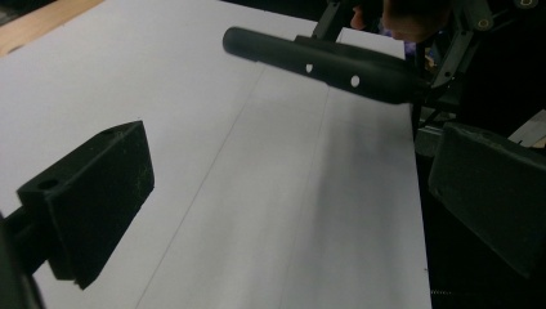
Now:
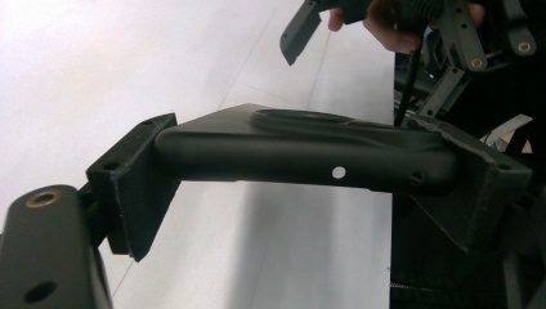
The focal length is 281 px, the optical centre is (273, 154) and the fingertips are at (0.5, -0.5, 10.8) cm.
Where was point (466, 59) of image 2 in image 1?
[474, 21]
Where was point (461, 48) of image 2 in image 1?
[469, 11]
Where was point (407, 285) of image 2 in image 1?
[448, 290]
